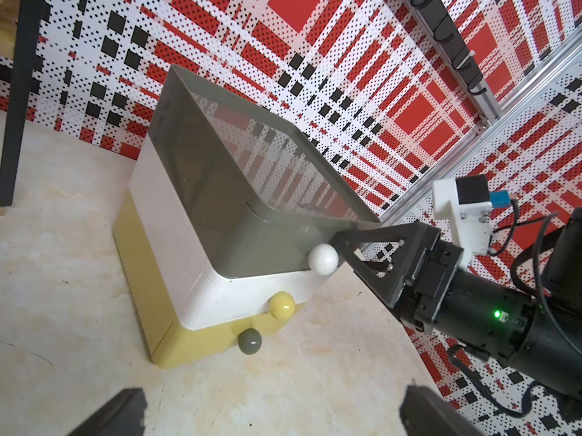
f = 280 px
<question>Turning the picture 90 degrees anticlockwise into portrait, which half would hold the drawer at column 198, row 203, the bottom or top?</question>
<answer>Bottom</answer>
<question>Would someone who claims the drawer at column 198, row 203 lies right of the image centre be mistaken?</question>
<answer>Yes</answer>
